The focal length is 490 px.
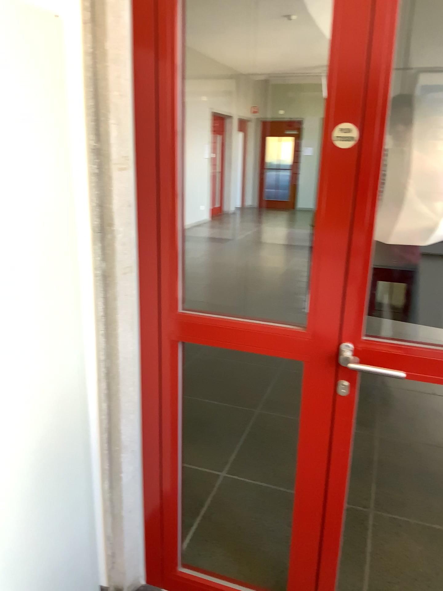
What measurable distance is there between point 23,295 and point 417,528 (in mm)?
1955

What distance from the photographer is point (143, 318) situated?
154 cm

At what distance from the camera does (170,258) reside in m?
1.47

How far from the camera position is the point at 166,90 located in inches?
52.6

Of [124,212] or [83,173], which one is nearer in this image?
[83,173]

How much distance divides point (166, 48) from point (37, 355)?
89cm

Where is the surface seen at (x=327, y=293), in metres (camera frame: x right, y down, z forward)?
(0.29, 0.01, 1.34)

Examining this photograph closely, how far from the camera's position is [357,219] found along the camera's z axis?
4.07ft

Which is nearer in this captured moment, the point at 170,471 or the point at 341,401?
the point at 341,401

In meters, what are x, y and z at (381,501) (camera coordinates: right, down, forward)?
(0.76, 1.01, 2.33)

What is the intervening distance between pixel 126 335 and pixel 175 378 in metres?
0.21

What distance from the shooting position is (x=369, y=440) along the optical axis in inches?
111

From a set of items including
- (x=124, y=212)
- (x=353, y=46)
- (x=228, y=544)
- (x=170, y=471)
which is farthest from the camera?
(x=228, y=544)

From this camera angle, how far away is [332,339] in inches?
53.5

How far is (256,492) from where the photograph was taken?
238 cm

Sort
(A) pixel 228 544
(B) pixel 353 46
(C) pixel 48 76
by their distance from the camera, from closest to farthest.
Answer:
(B) pixel 353 46
(C) pixel 48 76
(A) pixel 228 544

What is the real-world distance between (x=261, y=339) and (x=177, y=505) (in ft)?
3.79

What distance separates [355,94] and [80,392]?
1179 mm

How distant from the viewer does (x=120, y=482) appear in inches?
66.3

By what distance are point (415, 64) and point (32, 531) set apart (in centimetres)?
159

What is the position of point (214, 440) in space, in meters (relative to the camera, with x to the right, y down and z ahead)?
(-0.03, 0.86, 2.78)

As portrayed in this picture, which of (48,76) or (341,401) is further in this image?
(341,401)

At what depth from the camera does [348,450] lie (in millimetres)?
1902
